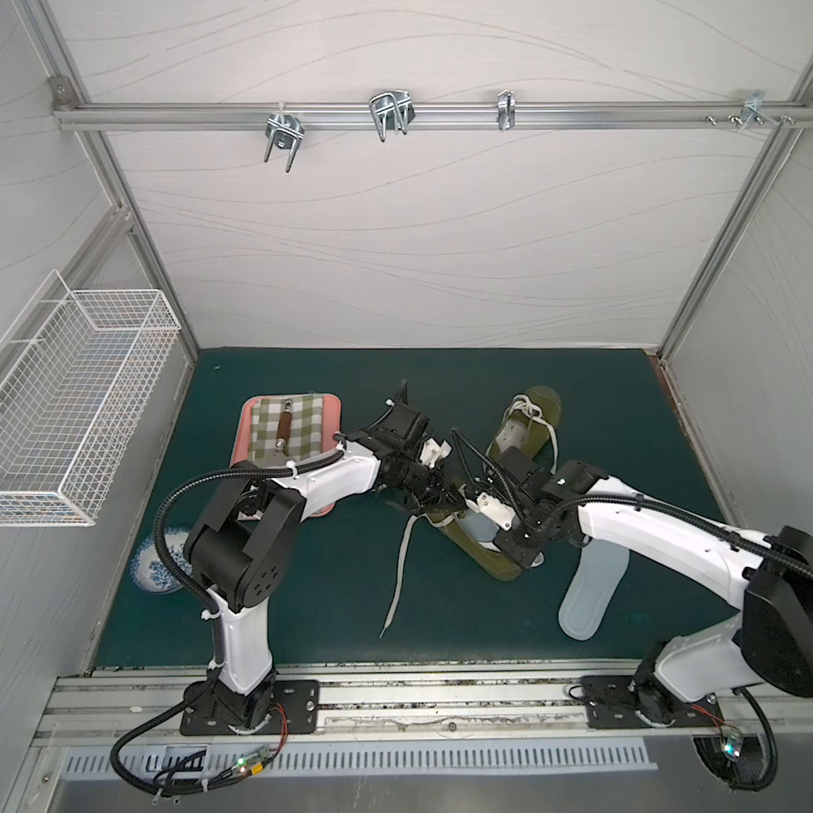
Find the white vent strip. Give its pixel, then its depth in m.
(489, 759), 0.713 m
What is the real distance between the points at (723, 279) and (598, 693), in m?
0.86
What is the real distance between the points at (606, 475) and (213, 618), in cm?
47.4
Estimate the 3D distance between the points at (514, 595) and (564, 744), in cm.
21.7
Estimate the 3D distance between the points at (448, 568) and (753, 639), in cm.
51.1
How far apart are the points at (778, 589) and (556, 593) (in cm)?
46.1
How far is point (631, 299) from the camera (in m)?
1.17
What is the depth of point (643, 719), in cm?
73.9
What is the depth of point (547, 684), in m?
0.78
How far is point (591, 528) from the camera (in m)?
0.58
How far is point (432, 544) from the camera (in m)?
0.91
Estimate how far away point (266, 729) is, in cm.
72.7
